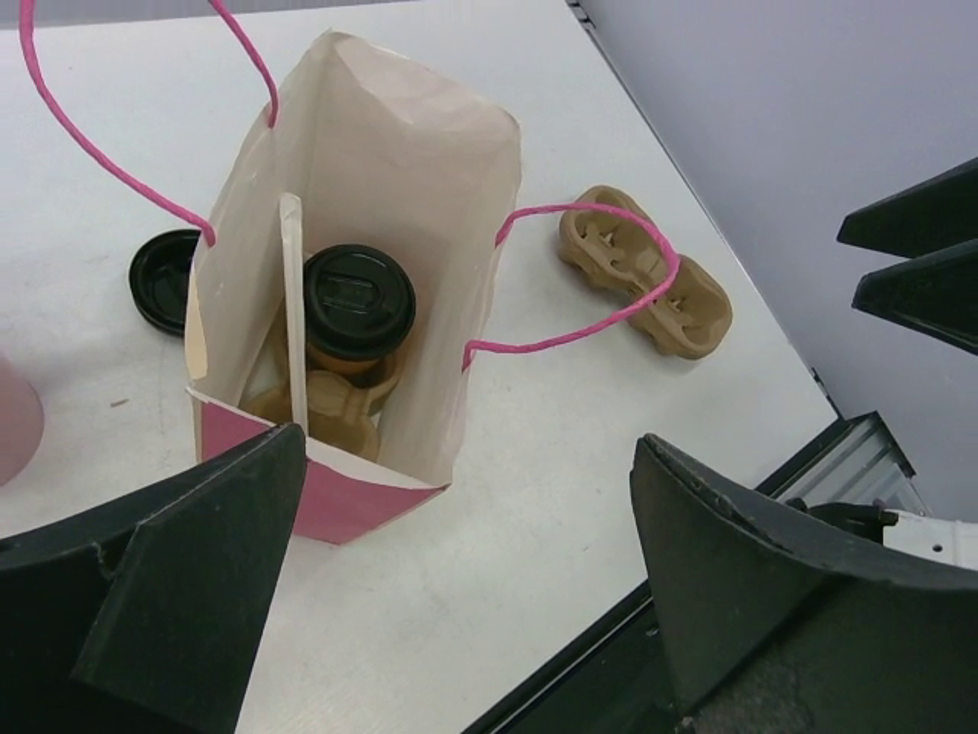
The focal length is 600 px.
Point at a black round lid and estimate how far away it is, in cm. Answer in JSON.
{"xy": [358, 291], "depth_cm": 42.4}
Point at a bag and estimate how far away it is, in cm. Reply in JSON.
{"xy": [375, 152], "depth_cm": 37.1}
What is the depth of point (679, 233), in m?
0.762
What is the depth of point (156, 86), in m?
0.554
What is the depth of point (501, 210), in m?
0.315
